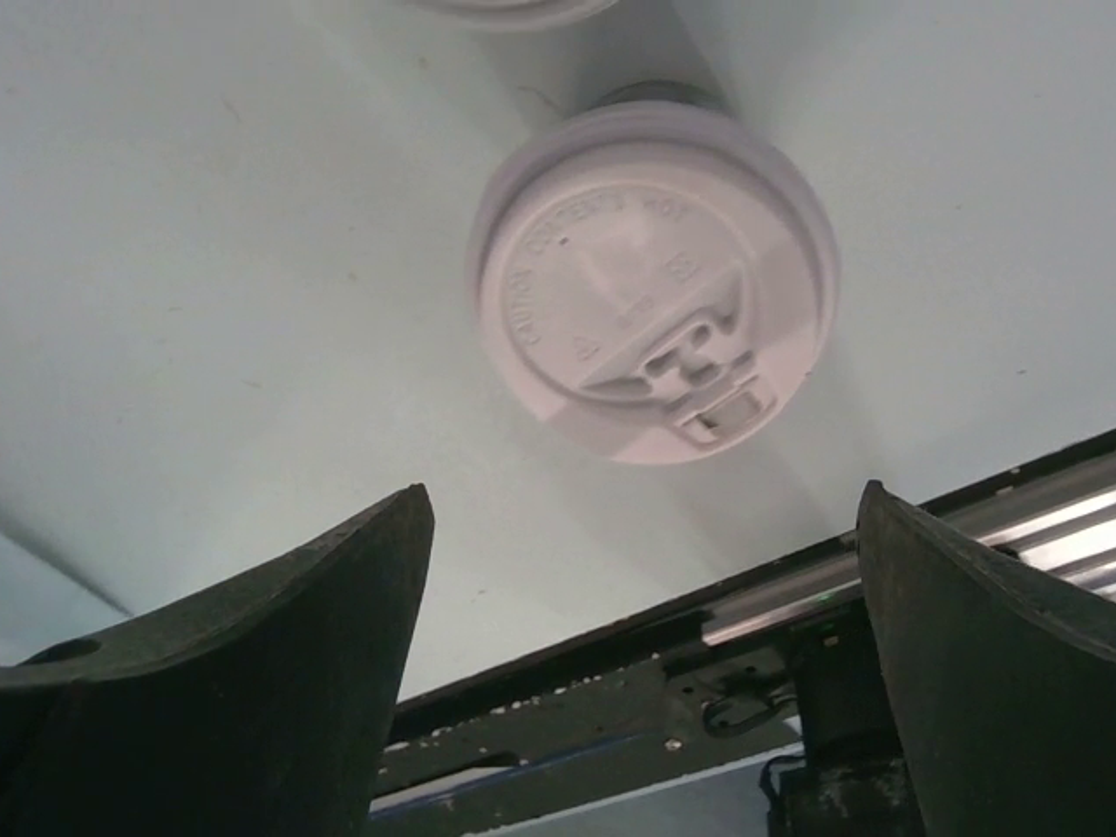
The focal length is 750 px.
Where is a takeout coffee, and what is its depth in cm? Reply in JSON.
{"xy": [654, 279], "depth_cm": 16.8}
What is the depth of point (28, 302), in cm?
29.7
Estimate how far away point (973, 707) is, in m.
0.096
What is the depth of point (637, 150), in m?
0.153
